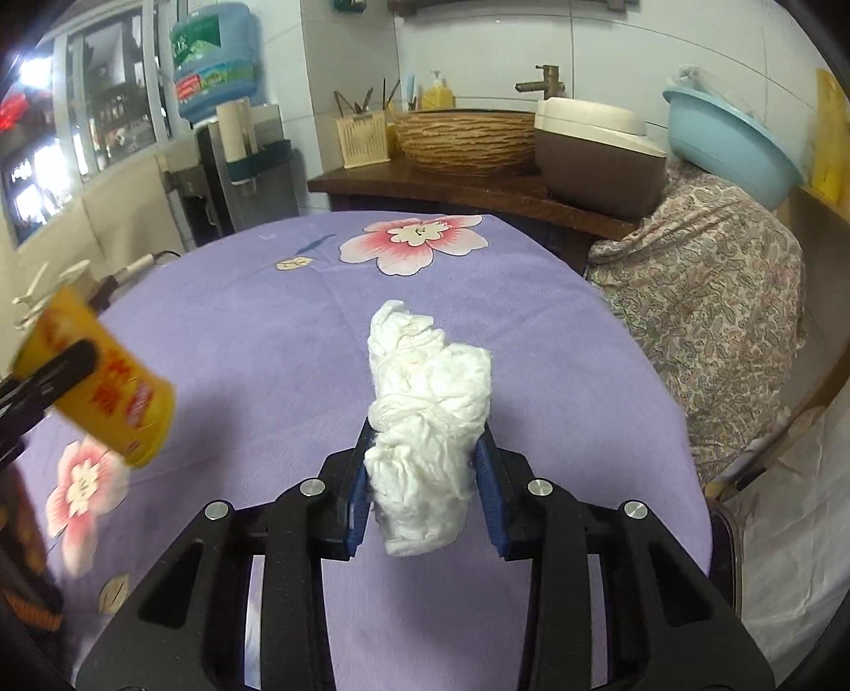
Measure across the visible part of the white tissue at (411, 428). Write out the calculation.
Real span ~ 3.6 cm
Endpoints: (372, 427), (483, 430)
Span in the image = sqrt((483 - 372)**2 + (430 - 427)**2) = 111 px
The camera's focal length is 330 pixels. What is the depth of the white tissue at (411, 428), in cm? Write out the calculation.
Distance = focal length * real span / span in the image = 330 * 3.6 / 111 = 10.7 cm
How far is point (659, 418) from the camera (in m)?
0.17
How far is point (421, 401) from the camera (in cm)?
10.5
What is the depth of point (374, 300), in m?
0.28
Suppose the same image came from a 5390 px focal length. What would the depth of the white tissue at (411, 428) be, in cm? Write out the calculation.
Distance = focal length * real span / span in the image = 5390 * 3.6 / 111 = 174.8 cm
